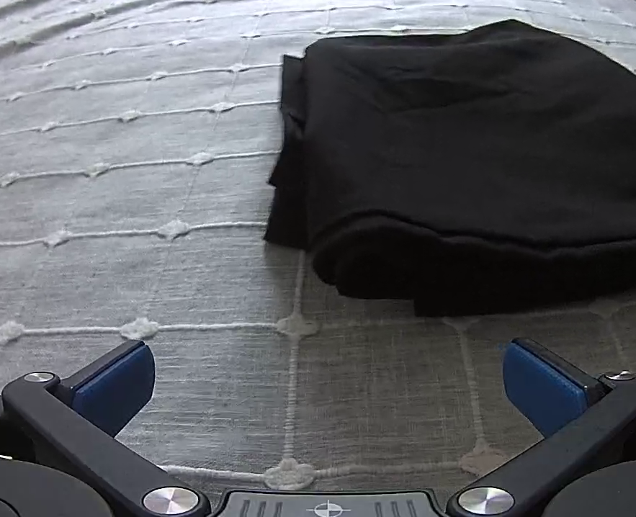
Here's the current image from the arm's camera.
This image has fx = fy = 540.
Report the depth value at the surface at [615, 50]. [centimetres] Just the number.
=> 44.5
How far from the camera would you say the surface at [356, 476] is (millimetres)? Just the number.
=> 185
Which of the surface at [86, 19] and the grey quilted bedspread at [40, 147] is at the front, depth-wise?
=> grey quilted bedspread at [40, 147]
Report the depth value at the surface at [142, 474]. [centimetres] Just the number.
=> 6.9
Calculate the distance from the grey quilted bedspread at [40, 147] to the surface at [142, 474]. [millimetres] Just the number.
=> 358
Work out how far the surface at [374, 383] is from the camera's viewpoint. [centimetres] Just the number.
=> 21.4
